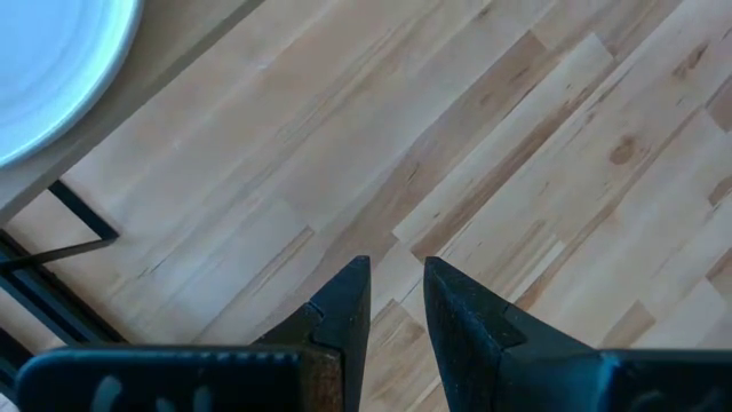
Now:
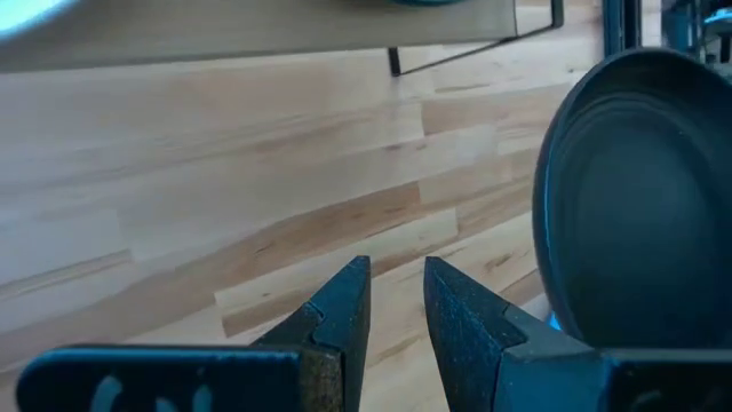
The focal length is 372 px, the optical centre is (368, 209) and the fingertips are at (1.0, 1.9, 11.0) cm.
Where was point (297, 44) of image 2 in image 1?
out of view
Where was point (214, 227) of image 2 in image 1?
[361, 175]
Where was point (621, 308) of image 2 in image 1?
out of view
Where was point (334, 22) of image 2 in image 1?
out of view
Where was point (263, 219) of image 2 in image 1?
[400, 146]
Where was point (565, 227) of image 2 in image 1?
out of view
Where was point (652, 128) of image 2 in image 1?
out of view
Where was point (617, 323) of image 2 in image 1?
out of view
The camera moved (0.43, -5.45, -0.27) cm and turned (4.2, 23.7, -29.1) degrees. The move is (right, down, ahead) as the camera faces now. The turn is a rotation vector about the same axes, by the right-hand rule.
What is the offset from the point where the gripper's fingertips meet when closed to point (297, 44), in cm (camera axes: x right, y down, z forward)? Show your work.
In image 1: out of view, so can't triangulate
Depth ≈ 18.0 cm
Right of the camera = (x - centre x) × depth / focal length = (297 - 368) × 18.0 / 372 = -3.4 cm
Down from the camera = (y - centre y) × depth / focal length = (44 - 209) × 18.0 / 372 = -8.0 cm
Offset = (right, down, depth) - fingertips = (-3.4, -8.0, 18.0) - (1.0, 1.9, 11.0) = (-4.4, -9.9, 7.0) cm
Between the fingers? no
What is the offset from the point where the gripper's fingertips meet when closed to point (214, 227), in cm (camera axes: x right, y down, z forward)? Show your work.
In image 1: (361, 175)
Lens distortion: small
Without the rotation = (361, 175) rotated by (-4.2, -23.7, 29.1) degrees = (217, 160)
Disparity in y = 160 - 227 = -67 px
Pixels from centre = 160 - 209 = -49 px
Depth = (focal length × move down - pixels from centre × move ahead) / disparity = (372 × (-5.45) - (-49) × (-0.27)) / (-67) = (-2027.4 - 13.23) / (-67) = -2040.63 / (-67) = 30.5 cm
Right of the camera = (x - centre x) × depth / focal length = (214 - 368) × 30.5 / 372 = -12.6 cm
Down from the camera = (y - centre y) × depth / focal length = (227 - 209) × 30.5 / 372 = 1.5 cm
Offset = (right, down, depth) - fingertips = (-12.6, 1.5, 30.5) - (1.0, 1.9, 11.0) = (-13.6, -0.4, 19.5) cm
Between the fingers? no
